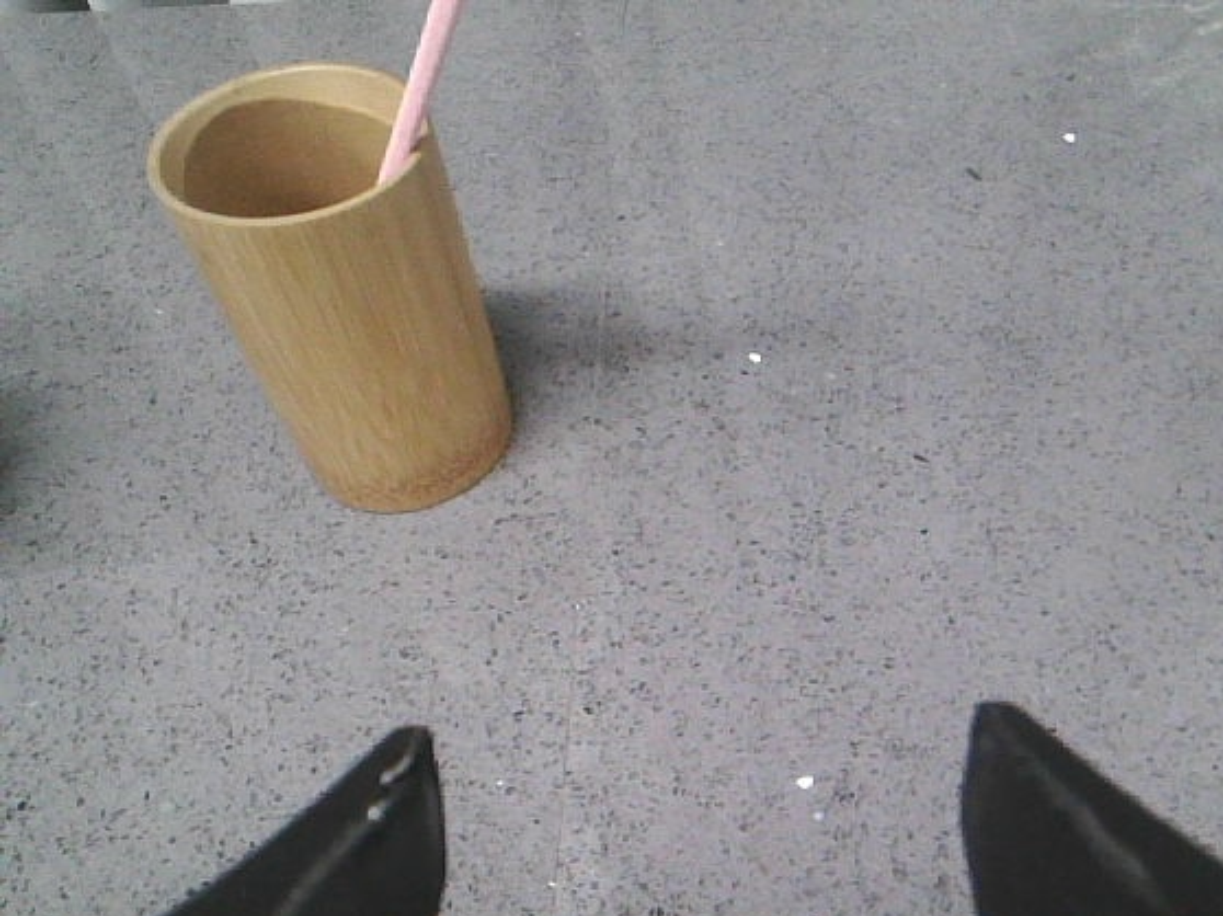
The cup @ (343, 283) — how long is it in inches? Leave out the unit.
5.8
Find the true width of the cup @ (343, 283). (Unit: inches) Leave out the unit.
3.0
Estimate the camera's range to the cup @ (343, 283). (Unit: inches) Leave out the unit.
11.9
